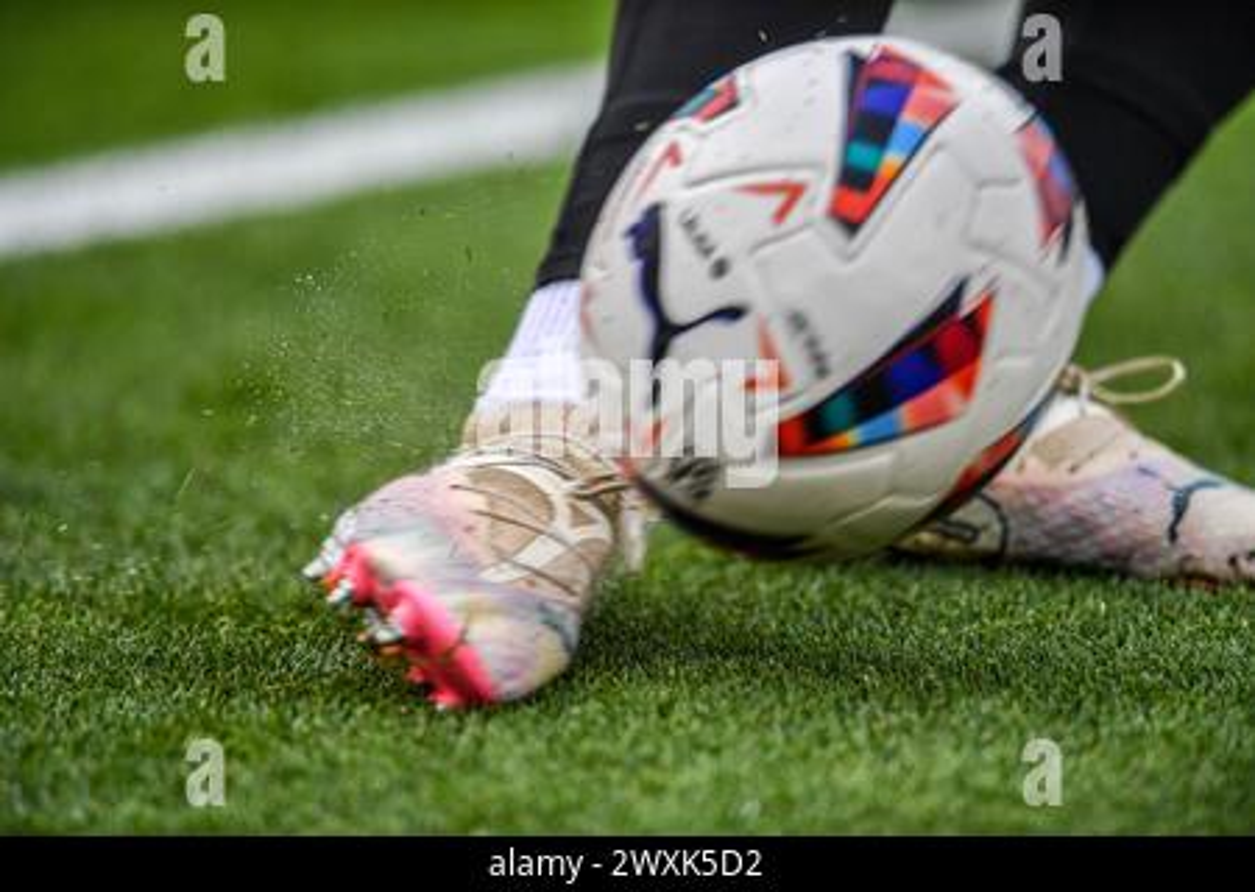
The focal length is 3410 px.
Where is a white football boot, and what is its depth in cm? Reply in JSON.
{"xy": [486, 556], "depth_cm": 150.1}
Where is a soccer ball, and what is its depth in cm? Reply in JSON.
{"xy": [843, 288], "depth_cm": 138.8}
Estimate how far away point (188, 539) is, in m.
1.837
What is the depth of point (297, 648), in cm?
157.3
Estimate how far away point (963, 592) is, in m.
1.673
